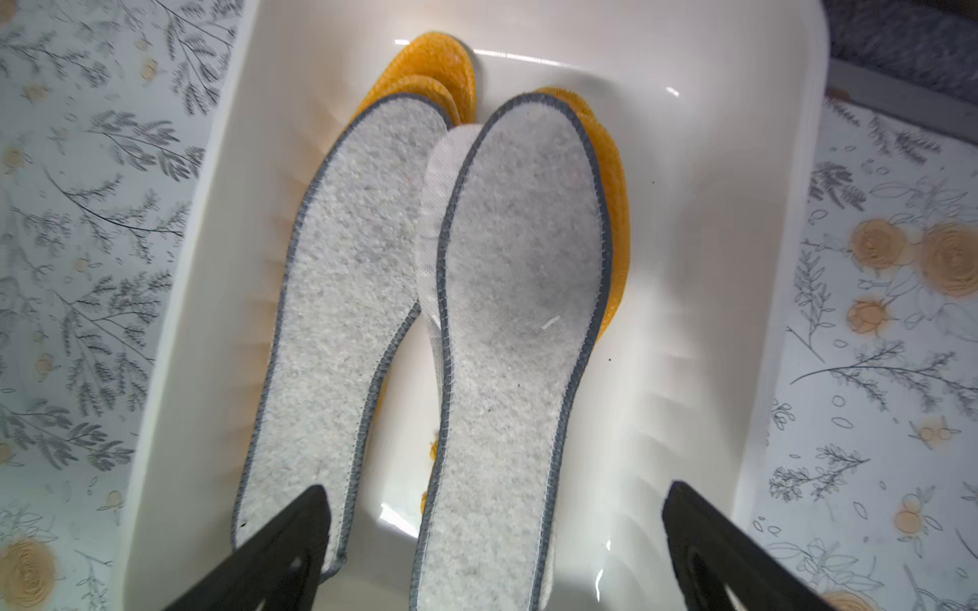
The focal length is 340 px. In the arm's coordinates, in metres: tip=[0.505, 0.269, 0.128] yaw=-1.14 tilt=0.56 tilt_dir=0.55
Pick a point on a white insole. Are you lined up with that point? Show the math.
White insole: pixel (434, 211)
Where the gripper would land: (506, 434)
Gap right in the image ~ -0.038 m
Gap up in the image ~ 0.104 m
Image right, in the arm's axes = (cos(yaw), sin(yaw)) = (cos(-1.14), sin(-1.14)) = (0.418, -0.909)
Image up, in the arm's axes = (-sin(yaw), cos(yaw)) = (0.909, 0.418)
Move = gap right * image right + gap up * image up = -0.038 * (0.418, -0.909) + 0.104 * (0.909, 0.418) = (0.079, 0.078) m
Target = tip + move = (0.505, 0.269) + (0.079, 0.078) = (0.584, 0.347) m
Length of the move = sqrt(0.079**2 + 0.078**2) = 0.111 m
Lined up (within 0.02 m)? 0.111 >= 0.02, so no
